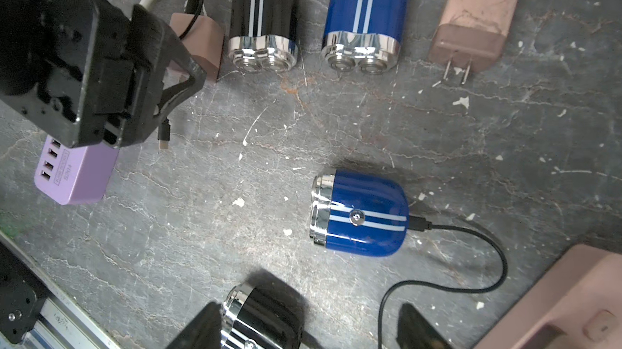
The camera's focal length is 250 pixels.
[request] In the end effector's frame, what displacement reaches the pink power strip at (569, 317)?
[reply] right: 6.3 inches, then down: 2.2 inches, then forward: 1.5 inches
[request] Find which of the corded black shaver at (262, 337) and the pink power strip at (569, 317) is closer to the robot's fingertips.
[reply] corded black shaver
